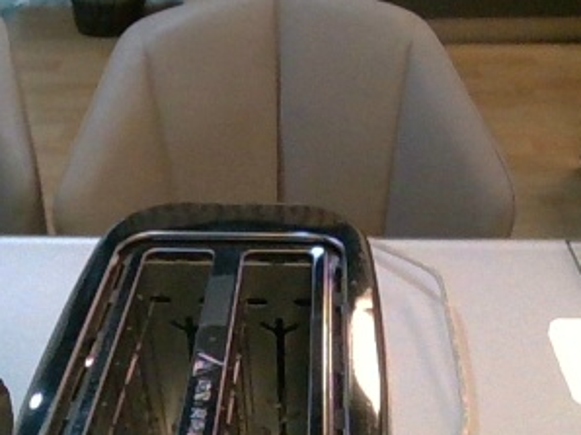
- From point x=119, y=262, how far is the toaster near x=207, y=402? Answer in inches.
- 4.6 inches.
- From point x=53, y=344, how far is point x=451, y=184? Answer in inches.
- 22.7 inches.
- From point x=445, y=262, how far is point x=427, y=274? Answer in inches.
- 1.1 inches.
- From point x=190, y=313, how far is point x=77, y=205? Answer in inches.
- 17.1 inches.
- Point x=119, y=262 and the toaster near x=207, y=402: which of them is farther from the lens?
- Point x=119, y=262.
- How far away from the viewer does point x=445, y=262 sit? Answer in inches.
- 28.9 inches.
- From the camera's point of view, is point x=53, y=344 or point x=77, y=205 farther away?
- Point x=77, y=205.
